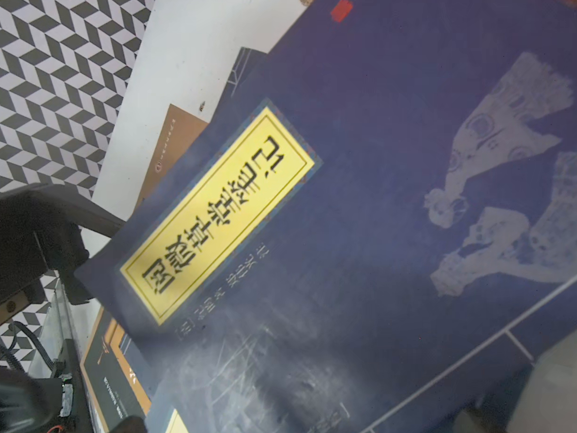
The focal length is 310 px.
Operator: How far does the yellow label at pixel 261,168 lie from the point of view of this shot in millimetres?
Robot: 120 mm
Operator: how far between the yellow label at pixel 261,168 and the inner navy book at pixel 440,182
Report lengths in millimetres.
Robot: 61 mm
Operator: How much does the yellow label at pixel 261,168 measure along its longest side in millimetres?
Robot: 87 mm
